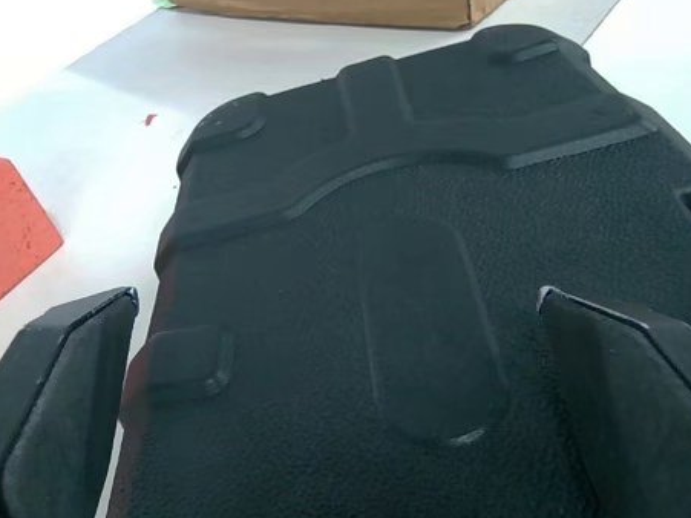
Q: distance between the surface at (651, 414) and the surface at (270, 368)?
About 59 millimetres.

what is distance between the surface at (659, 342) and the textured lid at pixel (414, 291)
About 46 millimetres.

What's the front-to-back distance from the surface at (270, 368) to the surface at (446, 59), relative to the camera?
It's 73 millimetres deeper.

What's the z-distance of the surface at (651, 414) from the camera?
It's about 74 millimetres away.

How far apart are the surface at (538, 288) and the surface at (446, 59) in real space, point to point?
They're about 92 millimetres apart.

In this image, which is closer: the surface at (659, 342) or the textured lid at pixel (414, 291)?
The surface at (659, 342) is in front.

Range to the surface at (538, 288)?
The camera is 112 millimetres from the surface at (538, 288).

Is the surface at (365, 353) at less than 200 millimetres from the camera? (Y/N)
Y.

